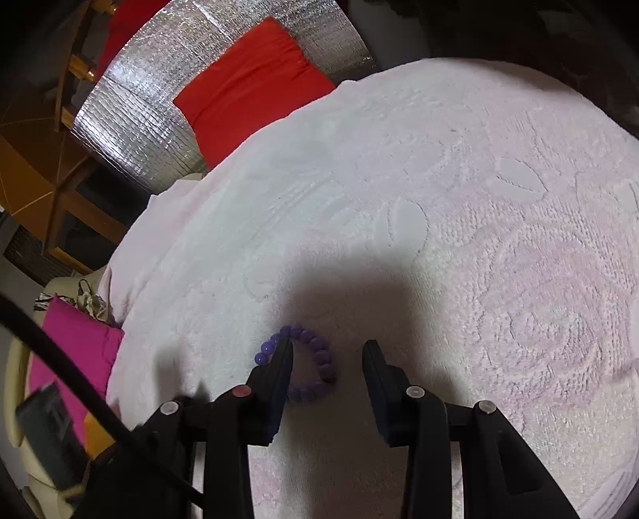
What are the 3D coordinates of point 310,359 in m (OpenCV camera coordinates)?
(-0.008, 0.050, 0.152)

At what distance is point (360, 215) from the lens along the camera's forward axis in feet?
0.611

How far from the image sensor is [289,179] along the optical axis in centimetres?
27.2

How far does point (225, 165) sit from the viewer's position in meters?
0.440

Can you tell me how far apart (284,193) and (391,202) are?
13.5 cm

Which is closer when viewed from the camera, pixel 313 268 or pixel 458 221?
pixel 458 221

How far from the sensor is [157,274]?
0.420 m

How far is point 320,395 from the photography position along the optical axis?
5.41 inches

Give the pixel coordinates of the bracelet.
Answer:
(324,361)

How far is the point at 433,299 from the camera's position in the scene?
13.0cm

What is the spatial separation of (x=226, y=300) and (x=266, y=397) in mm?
166

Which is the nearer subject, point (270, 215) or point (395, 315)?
point (395, 315)

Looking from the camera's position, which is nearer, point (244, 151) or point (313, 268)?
point (313, 268)

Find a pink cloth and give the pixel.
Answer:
(76, 343)

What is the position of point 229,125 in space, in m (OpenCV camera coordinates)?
(-0.248, -0.409, 0.515)

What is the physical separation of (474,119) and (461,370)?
231 millimetres

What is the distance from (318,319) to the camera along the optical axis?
0.535 feet

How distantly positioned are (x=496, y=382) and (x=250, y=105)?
0.692 metres

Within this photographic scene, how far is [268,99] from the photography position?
47.6cm
